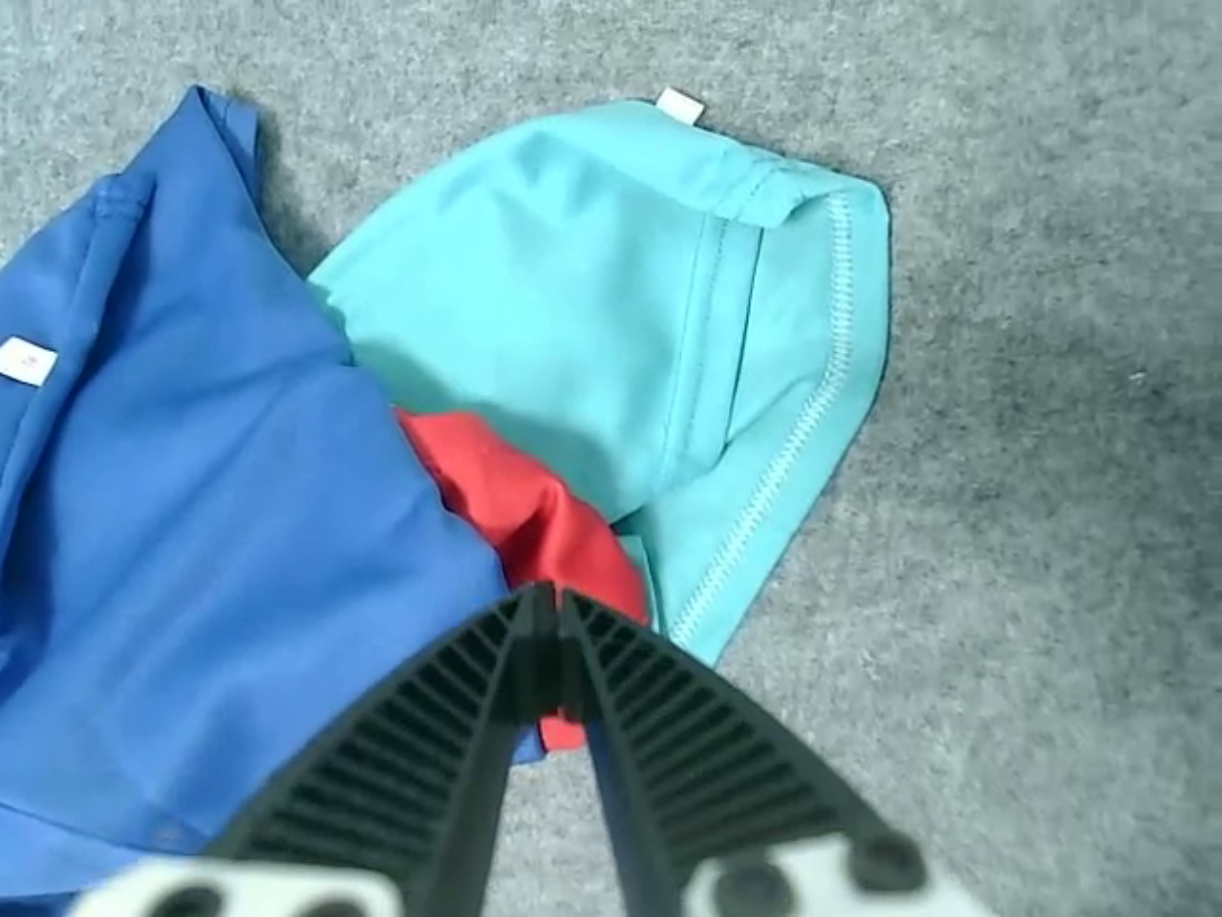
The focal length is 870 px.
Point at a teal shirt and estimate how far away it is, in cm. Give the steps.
Position in the image: (594, 325)
Edges: (471, 148), (834, 466)
Size in pixels = sqrt((834 - 471)^2 + (466 - 148)^2) = 483 px
True size: about 13.2 cm
Distance = focal length * true size / size in pixels = 870 * 13.2 / 483 = 23.8 cm
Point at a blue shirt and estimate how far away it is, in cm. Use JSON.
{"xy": [174, 497], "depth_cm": 21.7}
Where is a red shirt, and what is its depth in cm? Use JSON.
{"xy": [526, 526], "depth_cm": 20.9}
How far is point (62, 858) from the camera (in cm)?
19.8
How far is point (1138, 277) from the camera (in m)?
0.229
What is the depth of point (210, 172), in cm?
24.6
